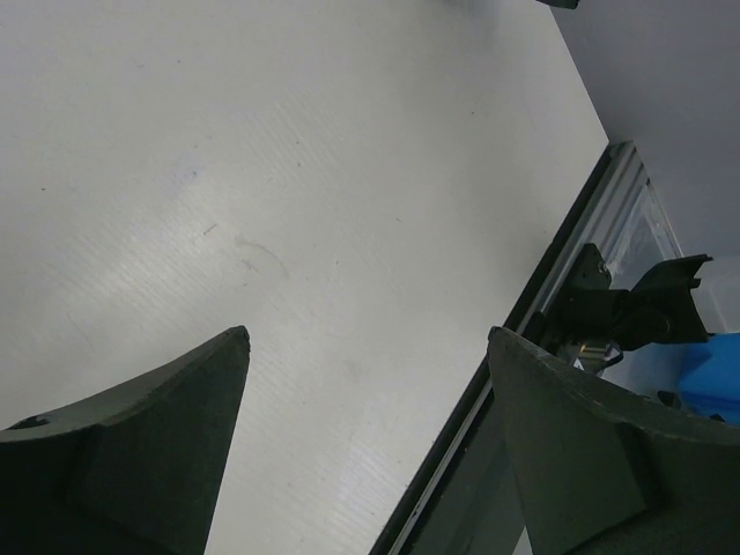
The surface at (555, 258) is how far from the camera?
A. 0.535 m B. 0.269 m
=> A
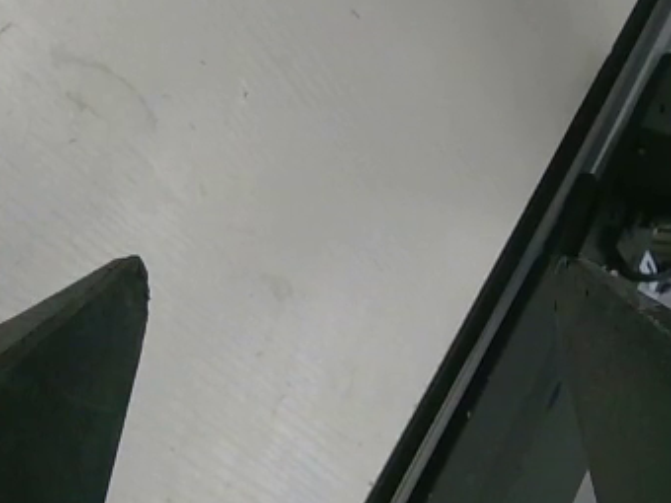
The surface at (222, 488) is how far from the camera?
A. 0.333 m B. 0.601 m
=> A
